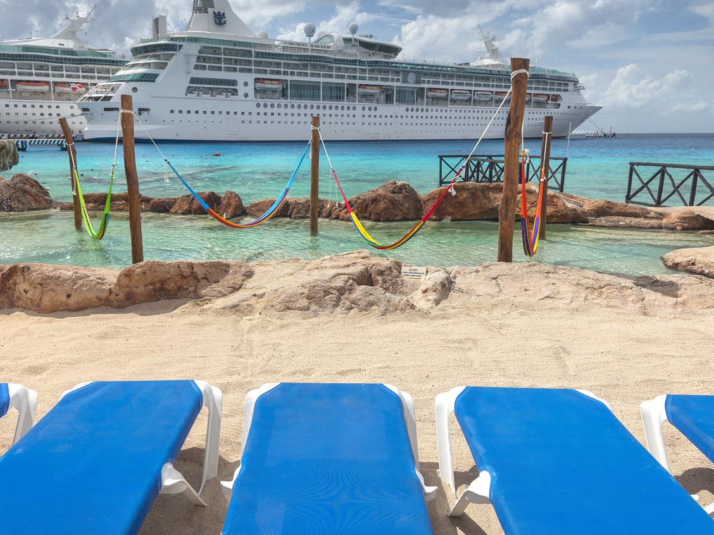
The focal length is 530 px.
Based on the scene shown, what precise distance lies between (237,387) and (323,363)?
1.70 ft

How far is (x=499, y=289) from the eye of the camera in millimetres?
4274

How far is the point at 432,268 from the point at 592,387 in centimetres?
214

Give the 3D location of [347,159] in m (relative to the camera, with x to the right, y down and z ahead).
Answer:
(-0.59, -5.64, 27.72)

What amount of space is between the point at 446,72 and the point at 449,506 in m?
36.8

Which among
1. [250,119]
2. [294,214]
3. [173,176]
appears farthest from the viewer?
[250,119]

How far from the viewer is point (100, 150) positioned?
27964mm

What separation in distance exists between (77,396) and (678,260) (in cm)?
646

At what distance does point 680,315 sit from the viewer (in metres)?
3.90

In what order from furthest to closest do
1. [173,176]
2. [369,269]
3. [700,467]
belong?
[173,176], [369,269], [700,467]

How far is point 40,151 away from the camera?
29.0 metres

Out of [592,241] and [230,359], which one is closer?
[230,359]

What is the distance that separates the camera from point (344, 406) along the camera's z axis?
194 centimetres

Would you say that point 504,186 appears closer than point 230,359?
No

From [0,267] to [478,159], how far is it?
11.9m

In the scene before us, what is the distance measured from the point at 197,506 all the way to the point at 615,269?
620cm

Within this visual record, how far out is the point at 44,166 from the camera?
20799mm

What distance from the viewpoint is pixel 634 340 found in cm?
333

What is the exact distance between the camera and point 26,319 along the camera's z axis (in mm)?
3384

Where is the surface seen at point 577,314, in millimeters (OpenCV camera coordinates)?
(1501, 324, 3847)

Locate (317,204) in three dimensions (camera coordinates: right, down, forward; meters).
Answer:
(-0.68, -1.03, 8.69)

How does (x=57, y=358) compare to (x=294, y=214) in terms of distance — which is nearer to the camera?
(x=57, y=358)

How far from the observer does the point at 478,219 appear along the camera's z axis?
35.2 ft
